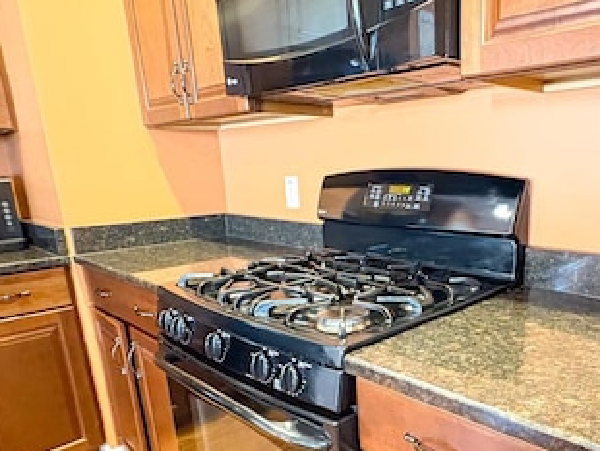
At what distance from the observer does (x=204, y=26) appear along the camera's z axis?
1709mm

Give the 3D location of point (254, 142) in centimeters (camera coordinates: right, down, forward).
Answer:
(-15, -31, 220)

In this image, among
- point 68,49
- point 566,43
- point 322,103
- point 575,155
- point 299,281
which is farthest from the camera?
point 68,49

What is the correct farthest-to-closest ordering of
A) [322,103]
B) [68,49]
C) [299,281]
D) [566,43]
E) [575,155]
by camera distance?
[68,49]
[322,103]
[299,281]
[575,155]
[566,43]

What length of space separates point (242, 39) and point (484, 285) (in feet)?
2.84

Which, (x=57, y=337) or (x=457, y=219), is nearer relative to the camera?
(x=457, y=219)

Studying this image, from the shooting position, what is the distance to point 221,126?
7.66 ft

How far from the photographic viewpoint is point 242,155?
229 cm

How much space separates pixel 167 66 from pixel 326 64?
3.00ft

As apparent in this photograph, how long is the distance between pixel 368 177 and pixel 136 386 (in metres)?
1.07

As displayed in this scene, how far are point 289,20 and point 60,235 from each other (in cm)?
129

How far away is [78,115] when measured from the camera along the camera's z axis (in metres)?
2.12

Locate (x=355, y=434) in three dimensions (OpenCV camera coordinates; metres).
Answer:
(0.10, 0.38, 0.89)

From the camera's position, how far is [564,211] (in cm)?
114

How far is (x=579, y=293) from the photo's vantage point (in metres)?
1.09

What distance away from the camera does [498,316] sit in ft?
3.27

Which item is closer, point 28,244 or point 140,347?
point 140,347

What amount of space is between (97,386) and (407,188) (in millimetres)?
1534

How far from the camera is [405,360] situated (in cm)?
81

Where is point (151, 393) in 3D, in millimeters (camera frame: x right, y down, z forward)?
(-467, 568, 1763)

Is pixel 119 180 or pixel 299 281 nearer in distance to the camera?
pixel 299 281

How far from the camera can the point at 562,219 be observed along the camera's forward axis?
3.74ft

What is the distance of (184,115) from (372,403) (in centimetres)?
131
